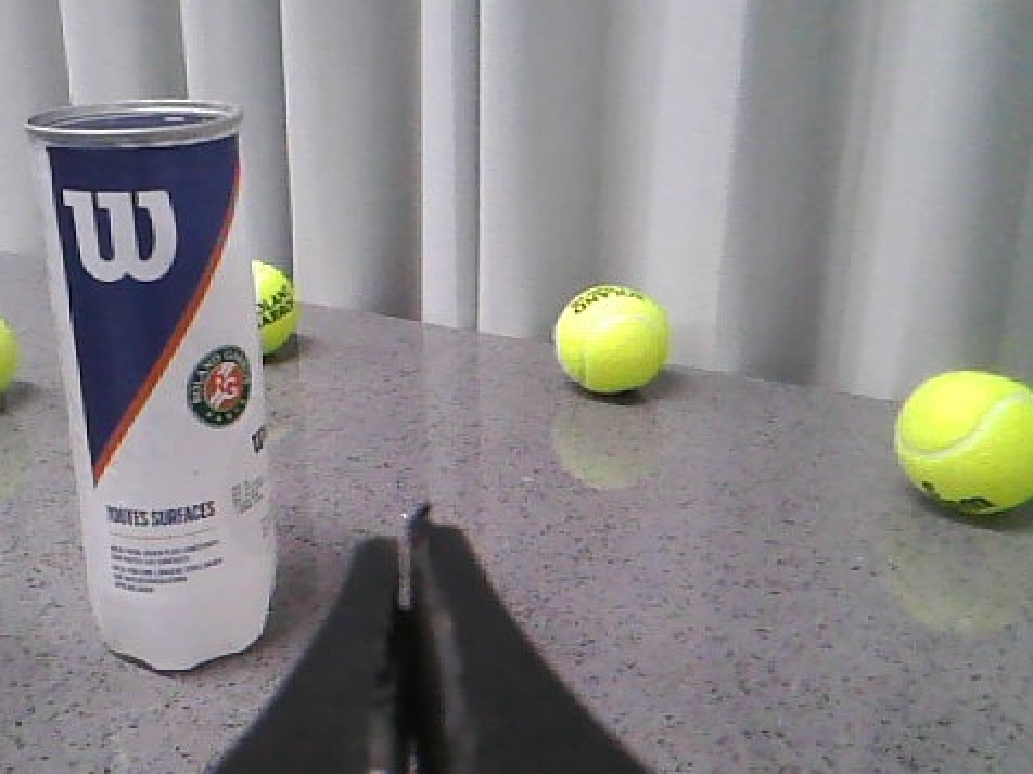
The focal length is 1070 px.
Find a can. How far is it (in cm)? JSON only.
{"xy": [150, 280], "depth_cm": 35.1}
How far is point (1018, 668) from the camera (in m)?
0.403
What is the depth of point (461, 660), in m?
0.085
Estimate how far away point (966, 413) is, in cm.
49.4
